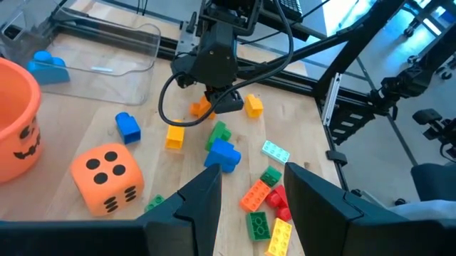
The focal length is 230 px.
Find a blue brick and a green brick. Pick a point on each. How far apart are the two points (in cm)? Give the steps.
Blue brick: pixel (127, 124), depth ≈ 43.0 cm
Green brick: pixel (257, 221), depth ≈ 41.3 cm
Difference in the image plane ≈ 29.8 cm
Depth difference = 43.0 - 41.3 = 1.7 cm
Total distance = sqrt(difference in the image plane^2 + depth difference^2) = sqrt(29.8^2 + 1.7^2) = 29.8 cm
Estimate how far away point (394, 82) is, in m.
0.72
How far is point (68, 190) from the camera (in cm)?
36.2
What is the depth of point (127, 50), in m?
0.60
